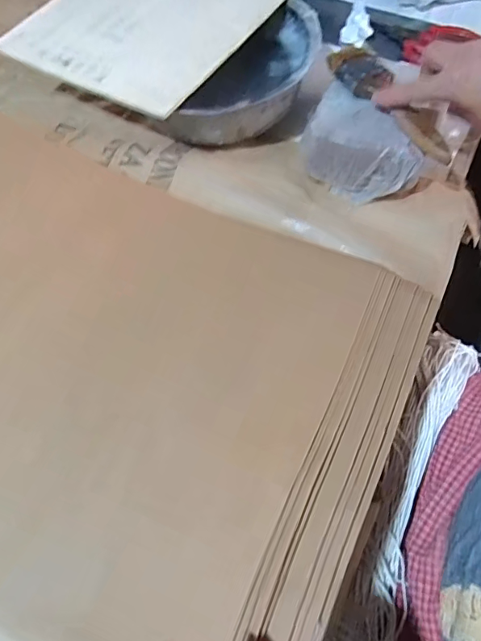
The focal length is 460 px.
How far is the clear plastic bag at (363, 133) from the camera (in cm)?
45.6
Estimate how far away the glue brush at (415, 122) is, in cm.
43.9
